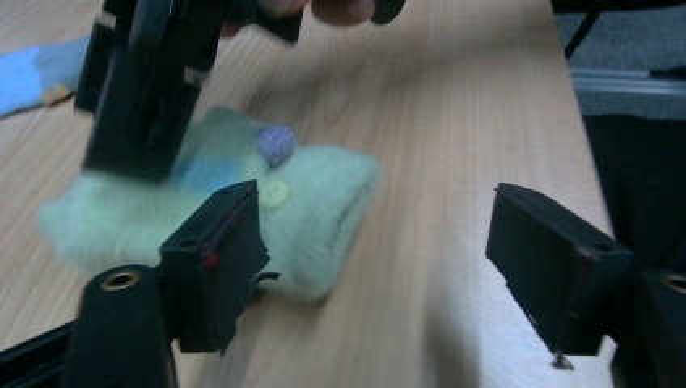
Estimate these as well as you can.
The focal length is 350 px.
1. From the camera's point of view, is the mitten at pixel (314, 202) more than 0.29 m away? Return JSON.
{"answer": false}
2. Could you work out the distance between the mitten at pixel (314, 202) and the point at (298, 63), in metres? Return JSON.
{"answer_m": 0.145}
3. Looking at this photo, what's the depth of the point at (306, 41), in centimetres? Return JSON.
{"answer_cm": 25.1}
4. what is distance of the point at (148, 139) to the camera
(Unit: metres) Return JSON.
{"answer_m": 0.107}
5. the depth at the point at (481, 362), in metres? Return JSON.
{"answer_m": 0.116}
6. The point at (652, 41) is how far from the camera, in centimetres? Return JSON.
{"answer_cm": 105.1}
